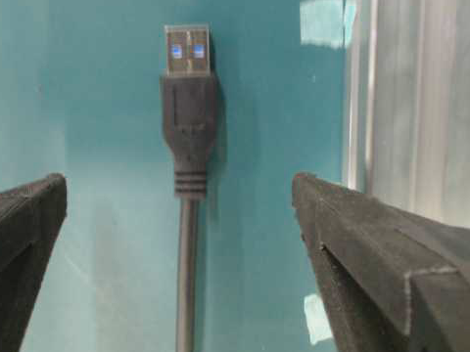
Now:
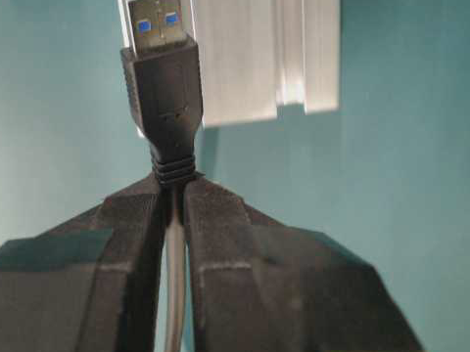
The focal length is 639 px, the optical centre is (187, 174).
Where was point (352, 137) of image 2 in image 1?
out of view
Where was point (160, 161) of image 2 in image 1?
moved
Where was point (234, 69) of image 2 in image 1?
out of view
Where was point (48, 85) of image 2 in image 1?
out of view
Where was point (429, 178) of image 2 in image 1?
out of view
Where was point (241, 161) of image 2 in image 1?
out of view
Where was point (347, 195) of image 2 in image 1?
out of view
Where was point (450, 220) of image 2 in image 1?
out of view
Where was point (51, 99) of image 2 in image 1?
out of view
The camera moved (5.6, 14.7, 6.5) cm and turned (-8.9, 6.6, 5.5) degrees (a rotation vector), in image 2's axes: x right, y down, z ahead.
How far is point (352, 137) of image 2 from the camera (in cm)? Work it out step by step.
In image 1: out of view, so can't triangulate
Depth: about 22.0 cm
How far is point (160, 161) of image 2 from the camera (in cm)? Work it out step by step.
In image 1: it moved, so can't triangulate
Depth: about 15.3 cm
